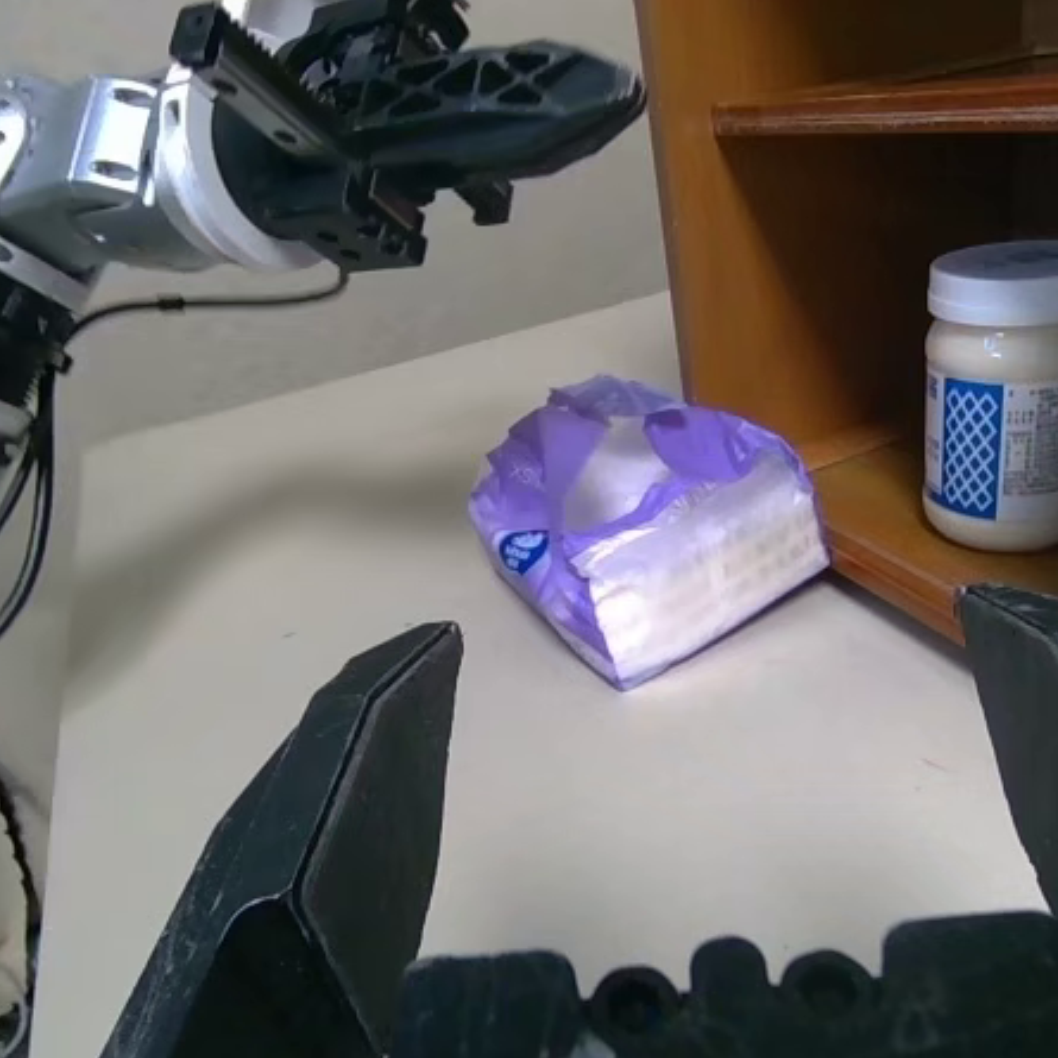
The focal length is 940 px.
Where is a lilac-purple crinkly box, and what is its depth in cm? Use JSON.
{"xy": [647, 519], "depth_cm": 27.9}
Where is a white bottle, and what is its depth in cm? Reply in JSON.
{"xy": [1018, 343], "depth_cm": 25.6}
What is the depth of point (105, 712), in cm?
28.6
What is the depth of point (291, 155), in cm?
23.4
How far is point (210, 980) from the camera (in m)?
0.06
